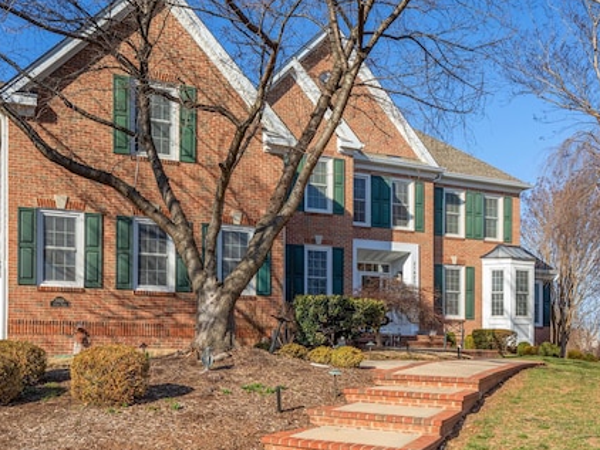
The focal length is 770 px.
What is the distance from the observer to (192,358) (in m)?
11.9

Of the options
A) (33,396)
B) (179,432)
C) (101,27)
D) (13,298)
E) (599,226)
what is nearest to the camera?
(179,432)

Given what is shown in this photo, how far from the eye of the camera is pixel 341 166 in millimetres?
22025

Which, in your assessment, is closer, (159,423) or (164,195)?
(159,423)

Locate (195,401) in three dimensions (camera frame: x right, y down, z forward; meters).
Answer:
(-1.29, 2.17, 9.44)

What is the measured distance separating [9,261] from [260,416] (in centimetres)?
832

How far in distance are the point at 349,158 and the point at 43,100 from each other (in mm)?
9539

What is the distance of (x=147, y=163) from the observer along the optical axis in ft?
55.8

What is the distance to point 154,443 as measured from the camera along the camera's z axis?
7.83 m

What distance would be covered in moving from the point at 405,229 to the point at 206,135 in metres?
8.78

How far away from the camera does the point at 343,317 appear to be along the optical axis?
18.4 meters

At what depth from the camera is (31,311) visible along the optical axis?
50.4 ft

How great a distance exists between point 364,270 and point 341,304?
6322mm

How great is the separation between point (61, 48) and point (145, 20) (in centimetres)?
440

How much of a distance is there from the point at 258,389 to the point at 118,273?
7307 mm

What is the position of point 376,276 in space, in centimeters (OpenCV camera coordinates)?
(233, 157, 2365)

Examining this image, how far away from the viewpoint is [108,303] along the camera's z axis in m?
16.3

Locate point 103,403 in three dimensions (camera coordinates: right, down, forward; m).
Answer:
(-2.34, 2.13, 9.06)

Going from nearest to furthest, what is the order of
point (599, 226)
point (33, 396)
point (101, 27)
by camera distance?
point (33, 396), point (101, 27), point (599, 226)

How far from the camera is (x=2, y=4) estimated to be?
10.7 m

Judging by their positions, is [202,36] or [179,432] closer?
[179,432]

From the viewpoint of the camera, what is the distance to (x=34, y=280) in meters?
15.4

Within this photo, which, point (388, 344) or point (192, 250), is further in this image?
point (388, 344)
